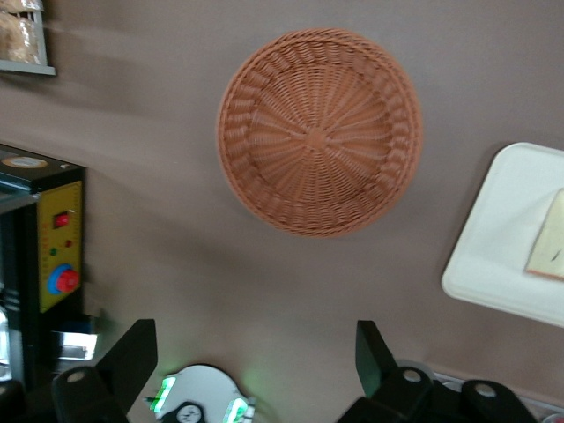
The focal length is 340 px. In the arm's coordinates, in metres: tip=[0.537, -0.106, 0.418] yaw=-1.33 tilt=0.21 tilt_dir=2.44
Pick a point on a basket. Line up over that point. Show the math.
Basket: at (320, 119)
Going straight down, the gripper lands at: (318, 176)
Offset right in the picture ≈ 0.001 m
Offset up in the picture ≈ 0.088 m
Picture right, in the arm's axes = (cos(yaw), sin(yaw)) = (cos(-1.33), sin(-1.33)) = (0.238, -0.971)
Picture up, in the arm's axes = (-sin(yaw), cos(yaw)) = (0.971, 0.238)
Move = offset right × picture right + offset up × picture up = 0.001 × (0.238, -0.971) + 0.088 × (0.971, 0.238) = (0.086, 0.020) m
Target = tip + move = (0.537, -0.106) + (0.086, 0.020) = (0.623, -0.086) m
Distance to move = √(0.086² + 0.020²) = 0.088 m
Lined up already (within 0.02 m)? 0.088 ≥ 0.02, so no
